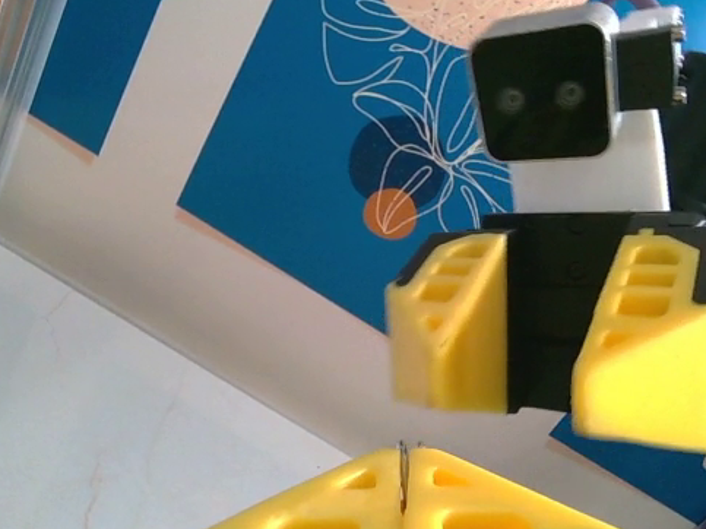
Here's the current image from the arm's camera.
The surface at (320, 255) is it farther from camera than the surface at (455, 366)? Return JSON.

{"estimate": true}

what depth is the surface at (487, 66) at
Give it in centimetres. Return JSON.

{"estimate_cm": 17.7}

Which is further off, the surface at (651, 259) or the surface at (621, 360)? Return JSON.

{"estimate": "surface at (651, 259)"}

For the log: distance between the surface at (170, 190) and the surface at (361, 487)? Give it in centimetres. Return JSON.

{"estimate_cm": 68.1}

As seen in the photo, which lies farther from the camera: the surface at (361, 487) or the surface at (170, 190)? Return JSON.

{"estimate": "surface at (170, 190)"}

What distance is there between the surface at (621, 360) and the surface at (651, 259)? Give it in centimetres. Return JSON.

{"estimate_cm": 4.9}

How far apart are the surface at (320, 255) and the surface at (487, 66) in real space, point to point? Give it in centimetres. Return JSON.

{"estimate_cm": 52.6}

